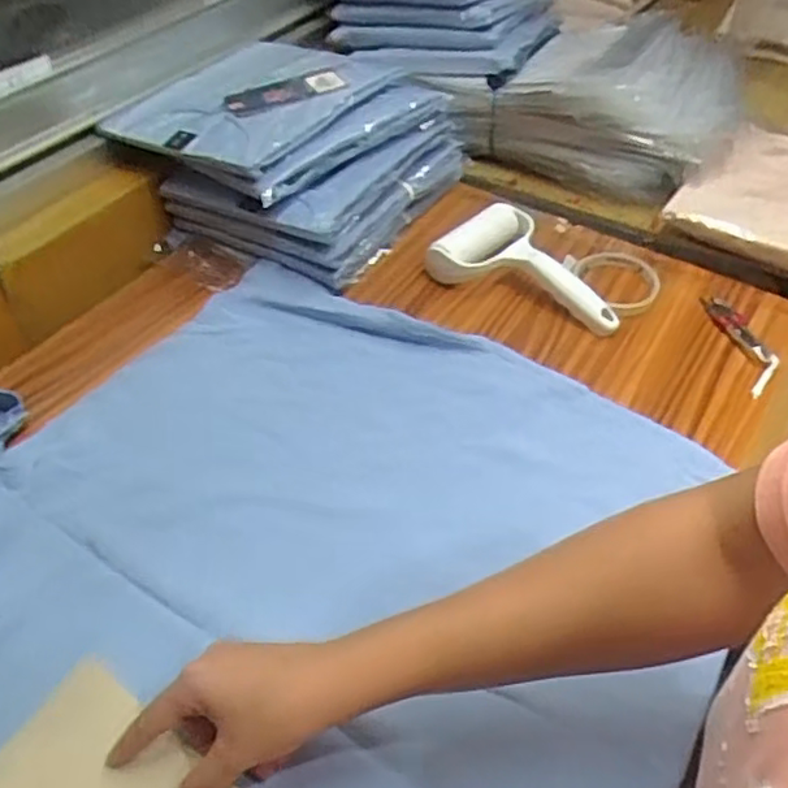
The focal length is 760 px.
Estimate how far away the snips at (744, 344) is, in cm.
71.0
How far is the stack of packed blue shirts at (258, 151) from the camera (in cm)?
79.1
